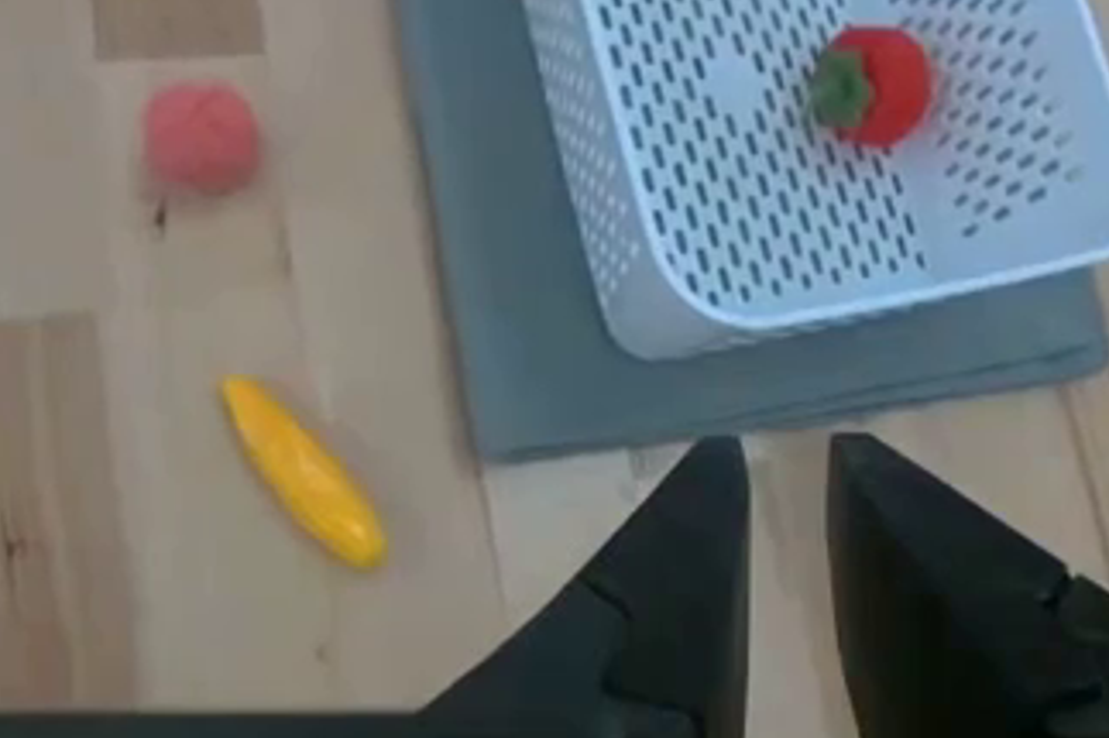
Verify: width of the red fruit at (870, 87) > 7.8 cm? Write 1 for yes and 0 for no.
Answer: 0
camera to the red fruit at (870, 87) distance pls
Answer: The camera depth at the red fruit at (870, 87) is 35.3 cm.
